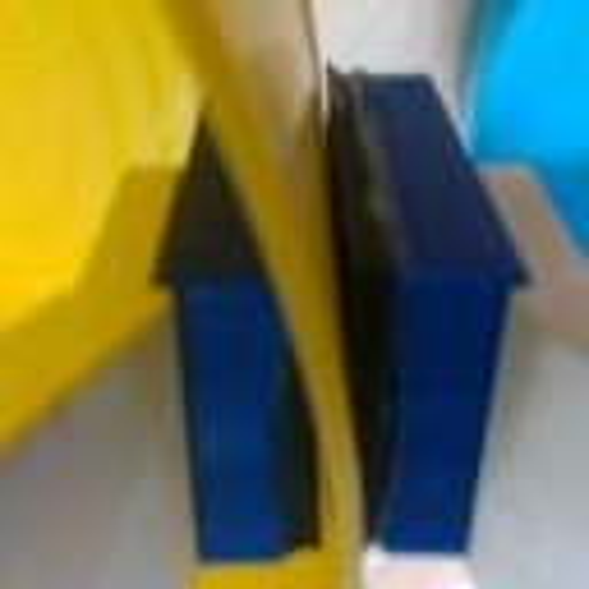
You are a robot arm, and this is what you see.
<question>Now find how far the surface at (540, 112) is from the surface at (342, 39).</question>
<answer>~10.1 cm.</answer>
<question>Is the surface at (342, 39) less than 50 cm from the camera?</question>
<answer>Yes.</answer>
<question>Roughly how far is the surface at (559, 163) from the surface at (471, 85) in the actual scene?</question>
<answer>~7.9 cm.</answer>
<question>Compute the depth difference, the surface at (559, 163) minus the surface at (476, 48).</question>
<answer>~5.5 cm.</answer>
